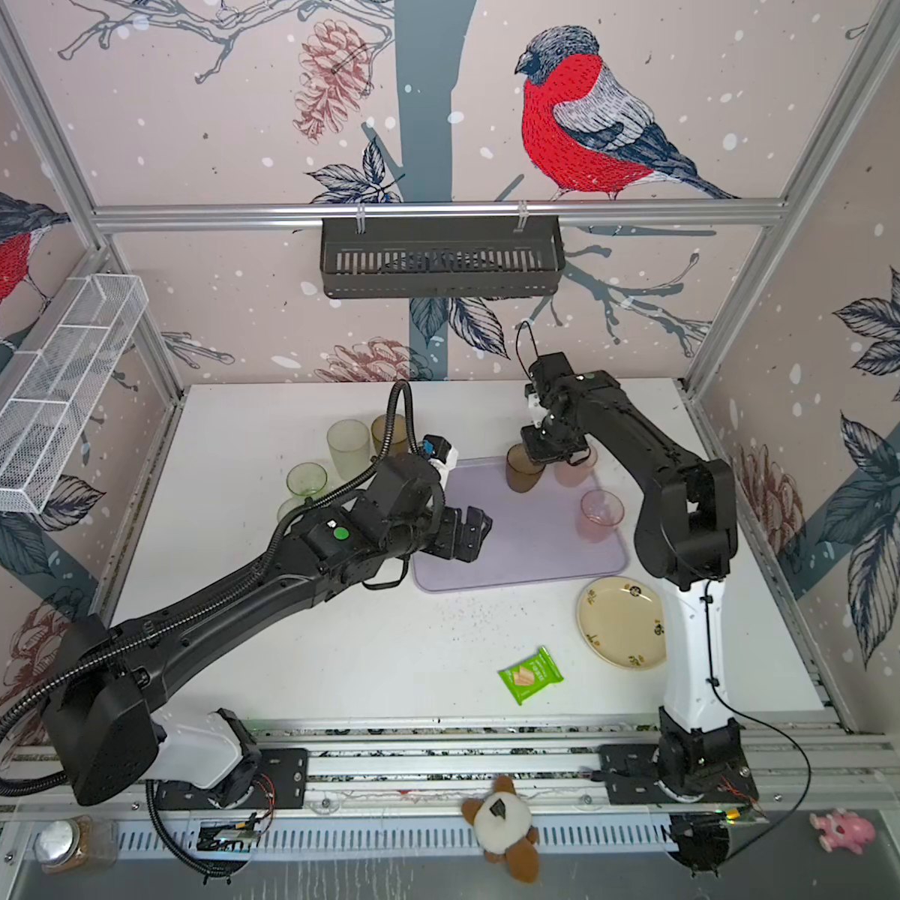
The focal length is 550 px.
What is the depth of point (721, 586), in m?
0.62
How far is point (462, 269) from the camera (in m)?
1.06
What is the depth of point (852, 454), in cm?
81.1
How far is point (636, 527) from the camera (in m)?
0.63
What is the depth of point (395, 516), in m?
0.58
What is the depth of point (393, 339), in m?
1.19
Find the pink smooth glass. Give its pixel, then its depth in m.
(594, 523), 0.922 m
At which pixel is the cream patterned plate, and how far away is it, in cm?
(620, 619), 87.3 cm
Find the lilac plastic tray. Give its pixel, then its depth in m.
(535, 535), 0.985 m
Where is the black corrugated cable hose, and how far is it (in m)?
(373, 466), 0.586 m
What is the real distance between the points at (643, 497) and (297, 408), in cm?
83.0
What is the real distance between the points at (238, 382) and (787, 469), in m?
1.11
